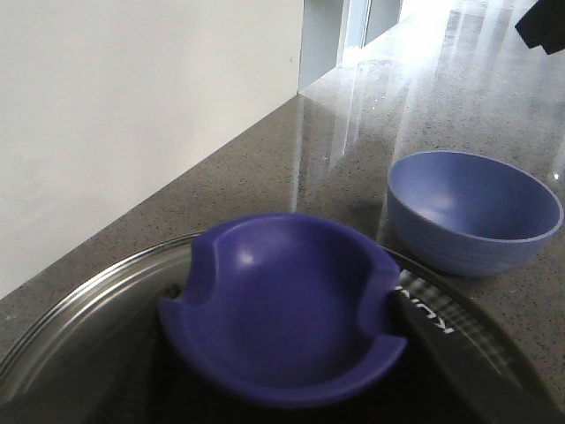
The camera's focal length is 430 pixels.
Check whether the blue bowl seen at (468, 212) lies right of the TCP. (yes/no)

yes

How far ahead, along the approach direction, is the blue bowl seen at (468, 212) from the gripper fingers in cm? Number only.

30.1

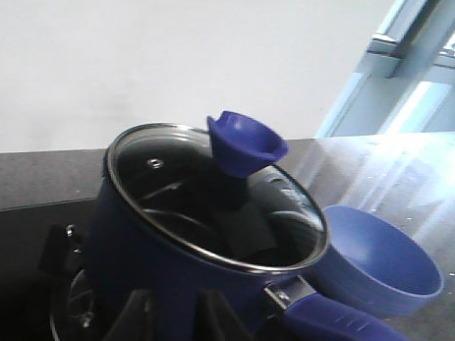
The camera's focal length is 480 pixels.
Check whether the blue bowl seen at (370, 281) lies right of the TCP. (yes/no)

yes

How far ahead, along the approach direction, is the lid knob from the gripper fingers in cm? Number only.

22.1

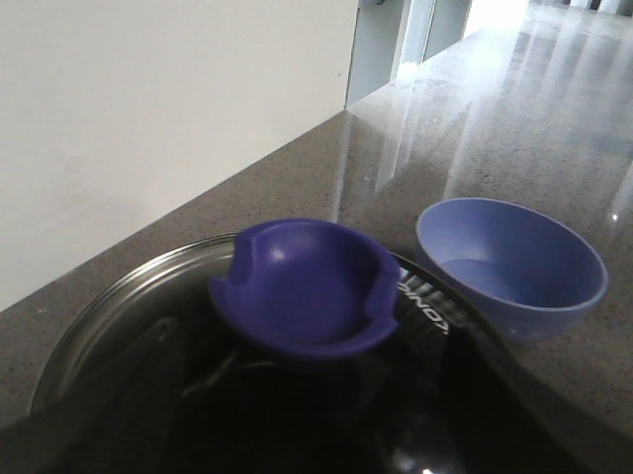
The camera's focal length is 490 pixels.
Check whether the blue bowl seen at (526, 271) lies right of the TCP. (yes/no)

yes

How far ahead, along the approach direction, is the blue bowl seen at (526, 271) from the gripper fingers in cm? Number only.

31.1

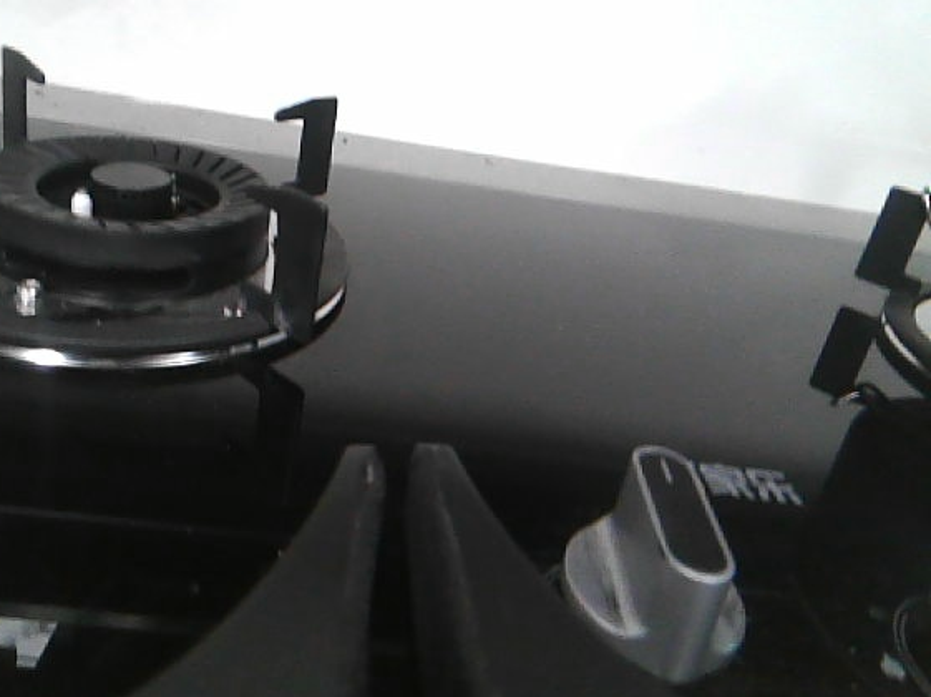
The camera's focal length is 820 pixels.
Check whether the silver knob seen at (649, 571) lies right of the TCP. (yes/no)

yes

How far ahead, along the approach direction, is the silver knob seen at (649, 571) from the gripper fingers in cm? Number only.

4.3

